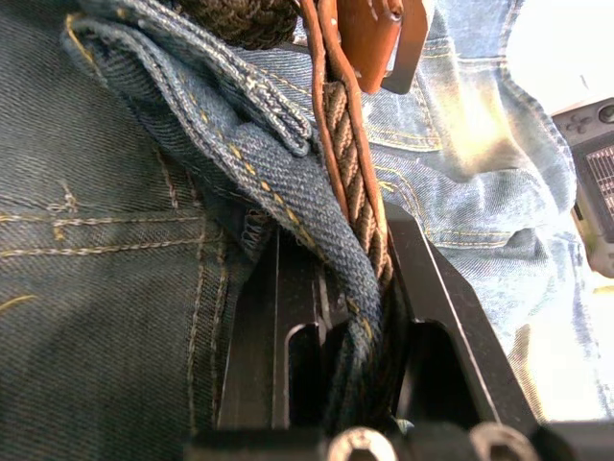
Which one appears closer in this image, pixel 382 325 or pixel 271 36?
pixel 382 325

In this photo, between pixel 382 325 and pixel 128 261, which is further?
pixel 128 261

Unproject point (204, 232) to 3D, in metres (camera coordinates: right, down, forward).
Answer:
(-0.026, 0.002, 0.099)

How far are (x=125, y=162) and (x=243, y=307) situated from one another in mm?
58

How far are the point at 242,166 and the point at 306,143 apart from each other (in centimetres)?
1.4

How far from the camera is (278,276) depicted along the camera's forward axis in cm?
6.5

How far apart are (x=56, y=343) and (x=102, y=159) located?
0.045m

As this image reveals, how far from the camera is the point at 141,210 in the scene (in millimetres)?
94

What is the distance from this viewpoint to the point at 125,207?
0.303 ft

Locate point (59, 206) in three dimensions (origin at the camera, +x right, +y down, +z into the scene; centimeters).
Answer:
(-5.6, -0.4, 8.5)

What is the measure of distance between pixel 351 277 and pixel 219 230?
1.91 inches

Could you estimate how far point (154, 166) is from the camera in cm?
10.0

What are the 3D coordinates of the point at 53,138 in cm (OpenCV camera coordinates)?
(-6.1, -2.1, 9.1)

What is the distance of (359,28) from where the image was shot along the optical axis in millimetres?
87

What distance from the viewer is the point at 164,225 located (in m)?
0.095

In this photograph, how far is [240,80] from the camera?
0.234 feet

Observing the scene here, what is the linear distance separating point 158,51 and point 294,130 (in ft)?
0.090

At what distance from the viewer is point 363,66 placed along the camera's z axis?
9.1 cm

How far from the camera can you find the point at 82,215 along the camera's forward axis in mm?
87

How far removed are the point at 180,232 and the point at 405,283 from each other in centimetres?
6.0

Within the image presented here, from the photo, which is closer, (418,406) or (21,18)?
(418,406)
